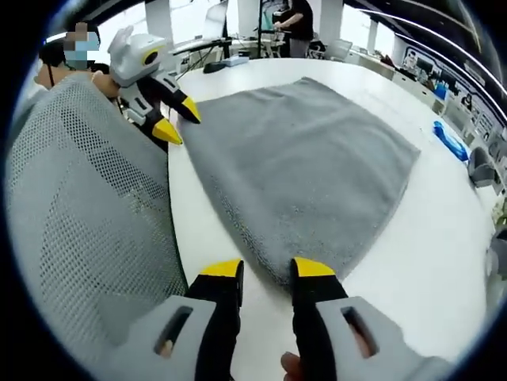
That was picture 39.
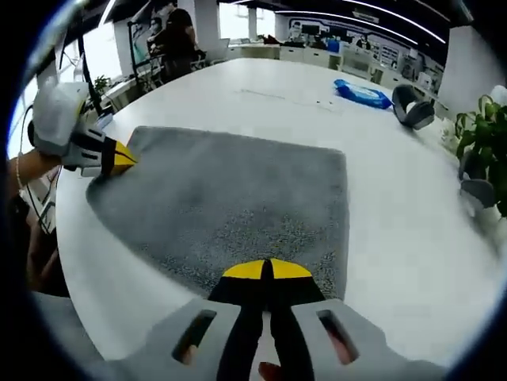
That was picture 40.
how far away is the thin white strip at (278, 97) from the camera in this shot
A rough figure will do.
about 0.35m
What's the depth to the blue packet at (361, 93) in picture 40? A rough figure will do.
about 0.36m
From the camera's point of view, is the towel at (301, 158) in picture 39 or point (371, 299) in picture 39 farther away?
the towel at (301, 158) in picture 39
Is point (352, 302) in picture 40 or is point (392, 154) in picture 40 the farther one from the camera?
point (392, 154) in picture 40
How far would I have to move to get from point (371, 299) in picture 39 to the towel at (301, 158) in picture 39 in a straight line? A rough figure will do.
about 0.17m
